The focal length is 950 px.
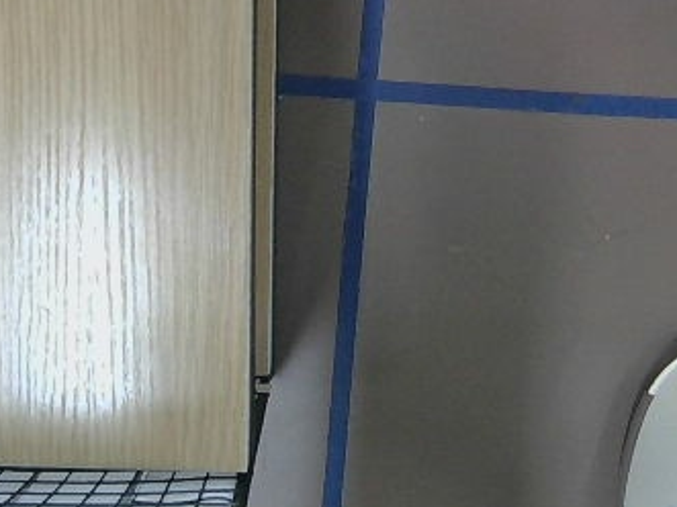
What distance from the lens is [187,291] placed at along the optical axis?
1.335ft

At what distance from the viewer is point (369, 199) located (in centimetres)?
47.5

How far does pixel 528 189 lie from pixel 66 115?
0.743ft

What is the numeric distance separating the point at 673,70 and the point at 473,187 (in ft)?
0.37

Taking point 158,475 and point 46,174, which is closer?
point 46,174

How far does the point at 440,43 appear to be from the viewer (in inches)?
18.61

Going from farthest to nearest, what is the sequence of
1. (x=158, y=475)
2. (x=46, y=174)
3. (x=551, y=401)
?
(x=551, y=401) → (x=158, y=475) → (x=46, y=174)

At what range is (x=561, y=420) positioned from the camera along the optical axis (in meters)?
0.48

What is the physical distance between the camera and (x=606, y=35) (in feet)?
1.56

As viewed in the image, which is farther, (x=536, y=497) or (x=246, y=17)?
(x=536, y=497)

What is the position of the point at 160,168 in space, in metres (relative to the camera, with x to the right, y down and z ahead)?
(-0.075, -0.036, 0.400)

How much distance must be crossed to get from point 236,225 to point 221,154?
31mm

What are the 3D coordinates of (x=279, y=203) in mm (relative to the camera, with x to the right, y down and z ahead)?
(-30, -25, 470)

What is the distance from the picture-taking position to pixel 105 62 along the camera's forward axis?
391 mm

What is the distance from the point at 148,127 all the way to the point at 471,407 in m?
0.22

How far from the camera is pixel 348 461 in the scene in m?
0.48

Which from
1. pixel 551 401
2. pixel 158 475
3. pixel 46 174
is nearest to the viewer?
pixel 46 174

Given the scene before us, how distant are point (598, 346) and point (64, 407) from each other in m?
0.26

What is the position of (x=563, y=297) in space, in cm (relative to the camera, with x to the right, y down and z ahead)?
(11.3, 2.2, 48.2)

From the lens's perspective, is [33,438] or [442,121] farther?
[442,121]

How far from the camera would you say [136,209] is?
1.307 feet

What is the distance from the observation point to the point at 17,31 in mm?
385

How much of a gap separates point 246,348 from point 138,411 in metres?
0.06
